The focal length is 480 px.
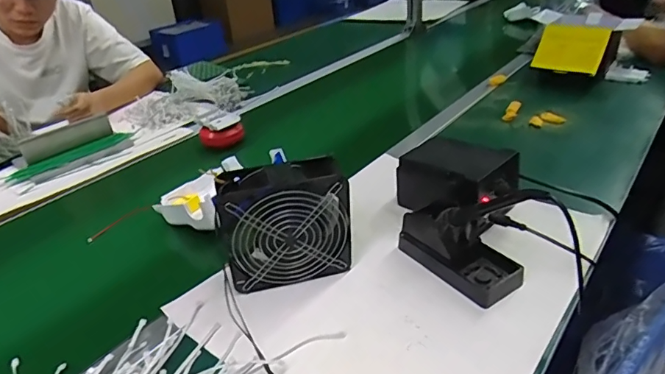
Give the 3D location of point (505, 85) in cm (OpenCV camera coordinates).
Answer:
(38.3, -22.6, 106.8)

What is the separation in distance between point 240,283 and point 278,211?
0.370ft

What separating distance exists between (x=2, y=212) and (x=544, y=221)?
32.54 inches

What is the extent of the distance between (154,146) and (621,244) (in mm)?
1121

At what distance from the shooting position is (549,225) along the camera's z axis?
603 mm

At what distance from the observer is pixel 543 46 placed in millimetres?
1136

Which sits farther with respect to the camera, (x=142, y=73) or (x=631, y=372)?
(x=142, y=73)

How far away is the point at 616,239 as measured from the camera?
1195 millimetres

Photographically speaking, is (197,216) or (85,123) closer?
(197,216)

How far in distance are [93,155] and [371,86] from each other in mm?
944

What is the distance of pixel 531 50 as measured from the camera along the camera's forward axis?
3.947ft

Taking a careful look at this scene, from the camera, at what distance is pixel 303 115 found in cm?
176.8

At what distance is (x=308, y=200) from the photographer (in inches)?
21.42

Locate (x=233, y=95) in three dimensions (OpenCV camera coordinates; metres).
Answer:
(-0.226, -0.209, 1.100)

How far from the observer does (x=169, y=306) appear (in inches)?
22.38

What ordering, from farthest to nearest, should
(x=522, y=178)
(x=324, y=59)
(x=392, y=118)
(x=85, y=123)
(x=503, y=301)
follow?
1. (x=392, y=118)
2. (x=324, y=59)
3. (x=85, y=123)
4. (x=522, y=178)
5. (x=503, y=301)

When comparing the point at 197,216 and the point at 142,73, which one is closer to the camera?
the point at 197,216

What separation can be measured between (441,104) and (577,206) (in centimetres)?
167.4

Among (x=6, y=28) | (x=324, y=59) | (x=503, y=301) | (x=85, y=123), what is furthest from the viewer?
(x=324, y=59)

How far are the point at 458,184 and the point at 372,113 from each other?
1.110m

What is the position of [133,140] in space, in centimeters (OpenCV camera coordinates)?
(-40.8, -9.6, 98.7)

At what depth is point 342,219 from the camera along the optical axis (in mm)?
572

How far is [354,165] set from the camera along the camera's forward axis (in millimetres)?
1876
